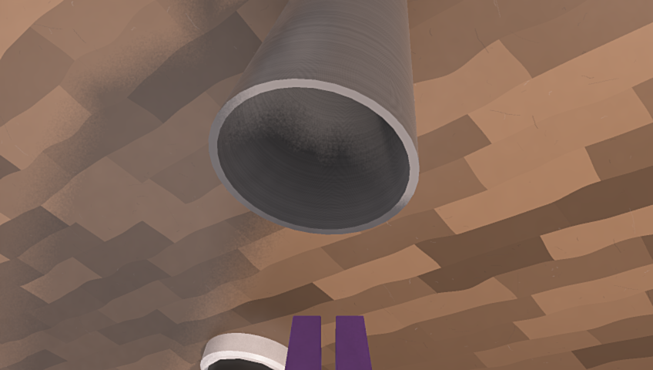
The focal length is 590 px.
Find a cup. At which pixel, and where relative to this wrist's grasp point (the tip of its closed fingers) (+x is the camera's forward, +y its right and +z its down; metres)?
[321,133], offset (0.096, -0.003, -0.062)

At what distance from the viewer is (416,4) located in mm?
265

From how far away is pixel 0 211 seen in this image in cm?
43.4

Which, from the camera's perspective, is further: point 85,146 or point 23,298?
point 23,298

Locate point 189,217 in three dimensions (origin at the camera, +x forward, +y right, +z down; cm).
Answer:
(40.4, -9.4, 2.2)

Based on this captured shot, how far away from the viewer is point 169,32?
297 mm

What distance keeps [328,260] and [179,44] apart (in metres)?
0.184

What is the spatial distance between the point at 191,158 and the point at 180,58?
0.073 metres

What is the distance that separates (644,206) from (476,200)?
0.092m

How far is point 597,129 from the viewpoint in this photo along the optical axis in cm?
29.8

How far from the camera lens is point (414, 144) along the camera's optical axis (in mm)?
184

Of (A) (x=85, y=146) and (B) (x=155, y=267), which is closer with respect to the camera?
(A) (x=85, y=146)

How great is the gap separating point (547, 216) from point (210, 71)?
0.690 ft

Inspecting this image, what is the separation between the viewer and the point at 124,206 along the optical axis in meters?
0.407

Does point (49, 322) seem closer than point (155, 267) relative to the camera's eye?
No

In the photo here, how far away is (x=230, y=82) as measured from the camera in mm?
314

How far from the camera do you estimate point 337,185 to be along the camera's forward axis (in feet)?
0.759

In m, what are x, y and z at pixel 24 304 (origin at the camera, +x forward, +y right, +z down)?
(0.535, -0.274, 0.108)
